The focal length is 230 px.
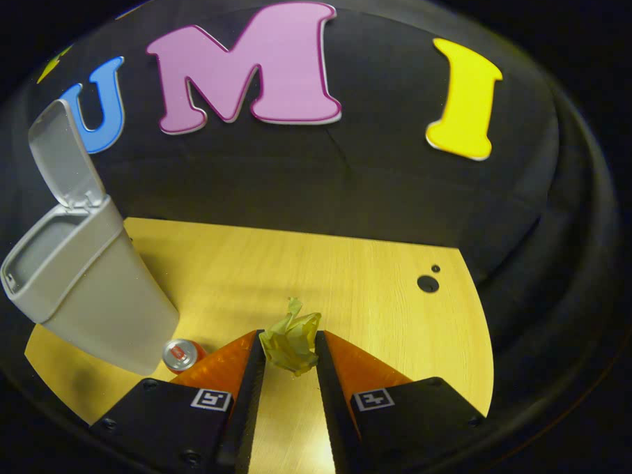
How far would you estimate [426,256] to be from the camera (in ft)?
1.729

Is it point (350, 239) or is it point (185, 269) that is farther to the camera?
point (350, 239)

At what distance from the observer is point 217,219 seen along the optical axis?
52.4cm

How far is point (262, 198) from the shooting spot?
454 millimetres

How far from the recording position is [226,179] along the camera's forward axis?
0.411 m

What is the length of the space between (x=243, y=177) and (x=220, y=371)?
1.310ft

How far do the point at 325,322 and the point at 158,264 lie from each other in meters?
0.420

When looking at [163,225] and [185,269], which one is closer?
[185,269]

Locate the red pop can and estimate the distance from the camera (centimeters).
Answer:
(181, 355), 19.7 centimeters

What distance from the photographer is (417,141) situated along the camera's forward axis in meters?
0.326

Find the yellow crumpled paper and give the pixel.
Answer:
[293,338]

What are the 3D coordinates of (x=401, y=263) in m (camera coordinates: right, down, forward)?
(0.207, 0.068, 0.507)

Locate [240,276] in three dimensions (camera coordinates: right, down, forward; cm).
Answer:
(-15.7, 9.4, 44.0)

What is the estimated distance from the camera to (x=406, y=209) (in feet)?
1.471

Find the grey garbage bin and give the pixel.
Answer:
(90, 297)

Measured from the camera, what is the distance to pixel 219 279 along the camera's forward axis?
428mm

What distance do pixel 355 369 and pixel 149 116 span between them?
50.2cm

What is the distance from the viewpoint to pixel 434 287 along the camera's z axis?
1.466 ft

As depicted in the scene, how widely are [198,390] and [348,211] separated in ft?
1.473

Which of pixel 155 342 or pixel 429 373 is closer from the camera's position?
pixel 155 342
